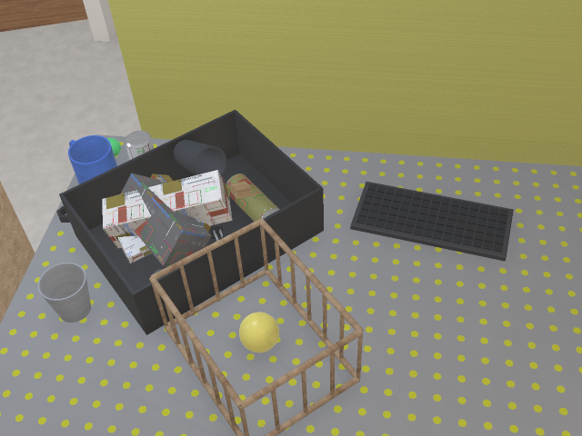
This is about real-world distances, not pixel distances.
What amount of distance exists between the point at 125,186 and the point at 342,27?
25.84 inches

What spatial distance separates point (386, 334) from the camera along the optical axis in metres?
1.25

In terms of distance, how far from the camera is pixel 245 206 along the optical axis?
1.42 meters

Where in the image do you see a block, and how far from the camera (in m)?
[241, 190], 1.385 m

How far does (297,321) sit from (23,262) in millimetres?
1045

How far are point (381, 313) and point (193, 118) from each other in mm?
897

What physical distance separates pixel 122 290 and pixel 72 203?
232 millimetres

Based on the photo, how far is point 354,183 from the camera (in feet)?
4.93

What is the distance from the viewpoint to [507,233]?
137.2cm

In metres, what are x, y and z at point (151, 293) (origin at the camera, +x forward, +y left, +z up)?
(1.205, 0.236, -0.129)

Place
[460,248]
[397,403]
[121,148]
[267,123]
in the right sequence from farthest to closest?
[267,123], [121,148], [460,248], [397,403]

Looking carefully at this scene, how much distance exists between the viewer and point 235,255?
4.223ft

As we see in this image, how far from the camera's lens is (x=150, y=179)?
1364mm

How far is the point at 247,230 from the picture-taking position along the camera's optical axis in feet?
4.03

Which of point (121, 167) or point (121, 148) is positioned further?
point (121, 148)

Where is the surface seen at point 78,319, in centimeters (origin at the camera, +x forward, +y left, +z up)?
(128.8, 38.4, -18.4)

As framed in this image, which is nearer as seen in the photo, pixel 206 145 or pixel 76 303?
pixel 76 303

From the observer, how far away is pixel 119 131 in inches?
119.12
